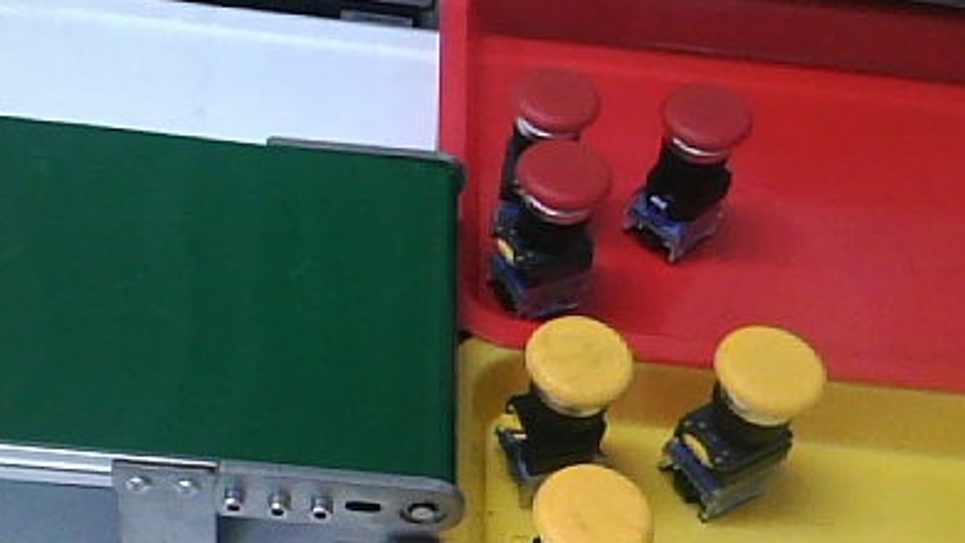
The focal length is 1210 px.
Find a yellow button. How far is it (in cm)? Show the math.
Position in the image: (591, 512)
Edge pixels: (534, 520), (650, 520)
Span in the image = 650 - 534 = 116 px
Actual span ~ 3.6 cm
Distance = focal length * actual span / span in the image = 1210 * 3.6 / 116 = 37.6 cm
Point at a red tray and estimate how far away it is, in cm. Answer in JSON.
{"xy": [936, 215], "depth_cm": 59.1}
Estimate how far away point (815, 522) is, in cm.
47.5
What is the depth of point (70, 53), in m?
0.613
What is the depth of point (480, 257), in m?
0.543
